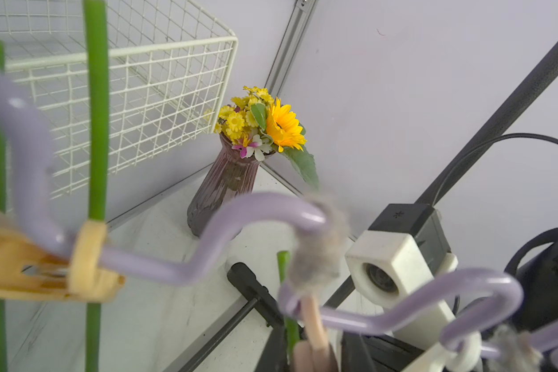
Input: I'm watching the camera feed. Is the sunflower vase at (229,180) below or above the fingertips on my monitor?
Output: above
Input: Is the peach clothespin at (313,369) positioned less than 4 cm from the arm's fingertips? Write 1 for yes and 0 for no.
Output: 1
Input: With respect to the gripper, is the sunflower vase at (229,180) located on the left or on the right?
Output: left
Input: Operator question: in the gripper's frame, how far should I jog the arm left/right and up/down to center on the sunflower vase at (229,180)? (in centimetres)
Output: left by 14.0 cm, down by 13.5 cm
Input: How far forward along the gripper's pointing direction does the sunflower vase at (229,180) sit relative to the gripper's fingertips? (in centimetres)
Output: 36.4 cm
